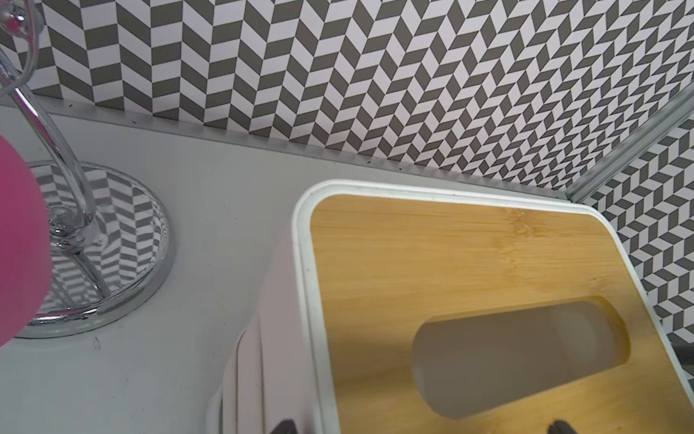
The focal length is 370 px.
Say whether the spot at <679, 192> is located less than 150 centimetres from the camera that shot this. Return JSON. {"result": true}
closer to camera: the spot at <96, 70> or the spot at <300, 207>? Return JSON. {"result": "spot at <300, 207>"}
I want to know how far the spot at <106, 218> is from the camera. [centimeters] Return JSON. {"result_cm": 36.4}
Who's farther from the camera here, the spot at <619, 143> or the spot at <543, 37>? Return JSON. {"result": "spot at <619, 143>"}
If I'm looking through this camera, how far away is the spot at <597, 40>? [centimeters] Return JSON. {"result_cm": 46.3}
